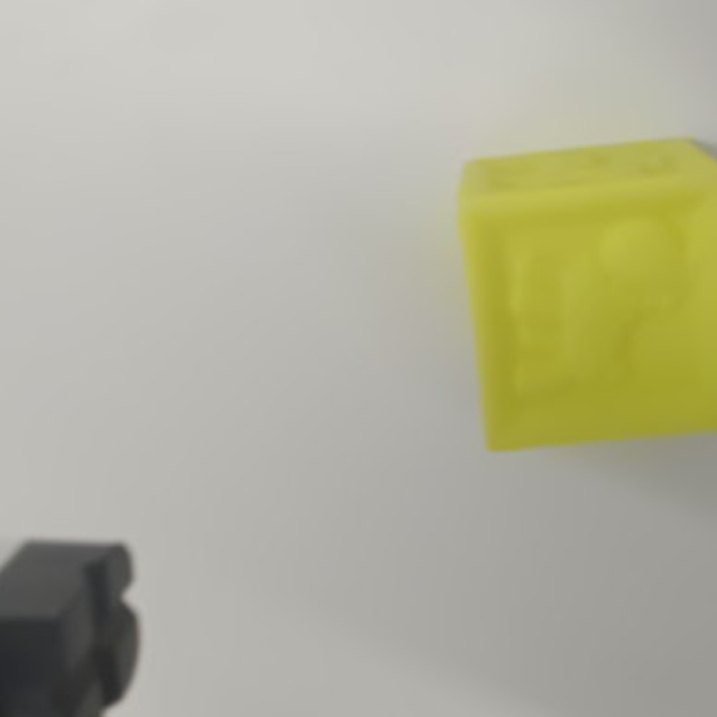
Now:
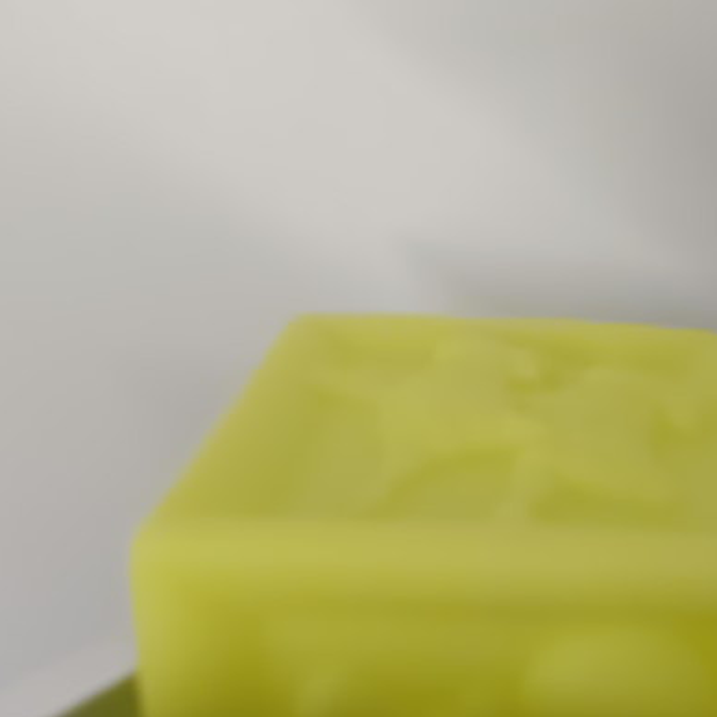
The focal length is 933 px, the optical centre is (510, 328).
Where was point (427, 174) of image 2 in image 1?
[510, 102]
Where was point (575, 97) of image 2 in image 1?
[598, 36]
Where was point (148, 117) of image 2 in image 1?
[330, 93]
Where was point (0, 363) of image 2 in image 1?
[253, 270]
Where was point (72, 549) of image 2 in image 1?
[310, 390]
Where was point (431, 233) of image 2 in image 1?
[517, 141]
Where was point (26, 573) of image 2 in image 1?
[282, 412]
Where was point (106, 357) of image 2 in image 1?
[319, 256]
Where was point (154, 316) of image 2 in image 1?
[347, 224]
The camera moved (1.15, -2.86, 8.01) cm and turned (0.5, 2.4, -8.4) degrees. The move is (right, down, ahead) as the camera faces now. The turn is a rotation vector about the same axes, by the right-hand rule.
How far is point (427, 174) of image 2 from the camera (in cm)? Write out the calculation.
In image 1: (510, 102)
Lens distortion: small
With the camera's turn undone = (510, 102) rotated by (-0.5, -2.4, 8.4) degrees = (503, 110)
Disparity in x = 503 - 427 = 76 px
Pixels from centre = 503 - 510 = -7 px
Depth = (focal length * move right - pixels from centre * move ahead) / disparity = (933 * 1.15 - (-7) * 8.01) / 76 = (1072.95 - (-56.07)) / 76 = 1129.02 / 76 = 14.9 cm
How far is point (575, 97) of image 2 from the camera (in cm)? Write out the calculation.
In image 1: (598, 36)
Lens distortion: small
With the camera's turn undone = (598, 36) rotated by (-0.5, -2.4, 8.4) degrees = (599, 59)
Disparity in y = 59 - 97 = -38 px
Pixels from centre = 59 - 328 = -269 px
Depth = (focal length * move down - pixels from centre * move ahead) / disparity = (933 * (-2.86) - (-269) * 8.01) / (-38) = (-2668.38 - (-2154.69)) / (-38) = -513.69 / (-38) = 13.5 cm
